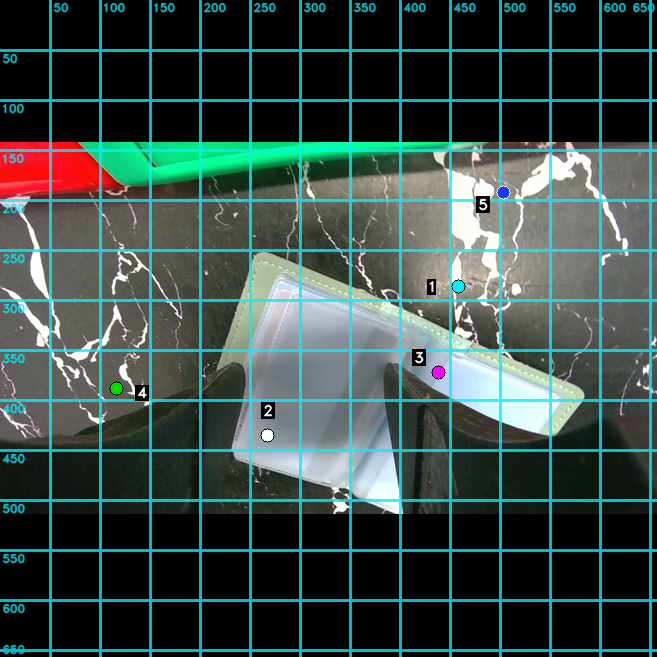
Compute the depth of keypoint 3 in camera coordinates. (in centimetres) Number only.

15.6

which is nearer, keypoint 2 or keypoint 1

keypoint 1

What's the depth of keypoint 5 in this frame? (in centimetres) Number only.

13.0

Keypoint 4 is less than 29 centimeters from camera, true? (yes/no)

Yes.

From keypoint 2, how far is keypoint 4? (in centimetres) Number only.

8.4

